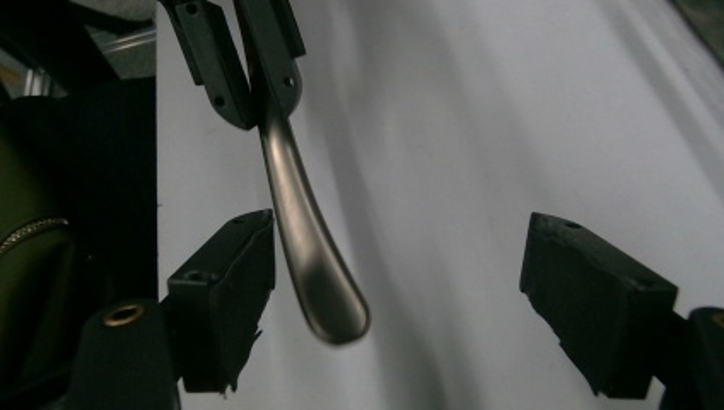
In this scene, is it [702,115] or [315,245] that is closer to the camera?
[315,245]

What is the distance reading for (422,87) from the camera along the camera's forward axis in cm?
18.4

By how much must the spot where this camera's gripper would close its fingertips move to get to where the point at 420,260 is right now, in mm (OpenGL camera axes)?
(16, -16, -41)

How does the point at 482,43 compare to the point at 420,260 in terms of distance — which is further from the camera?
the point at 482,43

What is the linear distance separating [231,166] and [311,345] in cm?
9.3

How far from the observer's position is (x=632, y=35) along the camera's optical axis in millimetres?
179

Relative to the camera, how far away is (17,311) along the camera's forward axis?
8.34 inches

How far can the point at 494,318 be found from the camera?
0.466ft

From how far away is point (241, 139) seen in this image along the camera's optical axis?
187mm

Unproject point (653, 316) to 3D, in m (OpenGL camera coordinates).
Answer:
(0.051, -0.020, -0.064)

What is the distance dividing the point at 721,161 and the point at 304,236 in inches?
6.81

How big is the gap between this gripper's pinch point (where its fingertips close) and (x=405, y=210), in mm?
51

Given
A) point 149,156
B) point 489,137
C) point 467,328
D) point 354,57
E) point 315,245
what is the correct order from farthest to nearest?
point 149,156 → point 354,57 → point 489,137 → point 467,328 → point 315,245

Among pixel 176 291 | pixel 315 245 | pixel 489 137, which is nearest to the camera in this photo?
pixel 176 291

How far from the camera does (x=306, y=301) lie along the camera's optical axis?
0.352 feet

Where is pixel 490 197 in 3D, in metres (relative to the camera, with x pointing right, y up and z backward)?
(0.055, 0.003, -0.159)

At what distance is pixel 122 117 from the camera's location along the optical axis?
0.307 metres

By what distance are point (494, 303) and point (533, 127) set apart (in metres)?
0.082

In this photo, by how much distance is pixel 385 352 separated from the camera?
0.142 meters

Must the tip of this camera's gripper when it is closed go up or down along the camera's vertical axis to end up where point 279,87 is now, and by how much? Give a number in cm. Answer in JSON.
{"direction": "up", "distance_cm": 4.5}

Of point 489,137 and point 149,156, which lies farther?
point 149,156

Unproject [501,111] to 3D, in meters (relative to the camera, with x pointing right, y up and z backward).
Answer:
(0.065, 0.044, -0.173)

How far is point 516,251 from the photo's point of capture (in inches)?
5.90

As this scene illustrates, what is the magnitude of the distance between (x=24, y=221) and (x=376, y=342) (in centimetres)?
22.9

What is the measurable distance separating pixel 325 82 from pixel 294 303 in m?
0.112

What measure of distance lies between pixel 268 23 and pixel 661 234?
6.50 inches

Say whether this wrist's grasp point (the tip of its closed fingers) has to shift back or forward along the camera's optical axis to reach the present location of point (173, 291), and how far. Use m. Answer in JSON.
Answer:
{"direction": "back", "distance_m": 0.048}
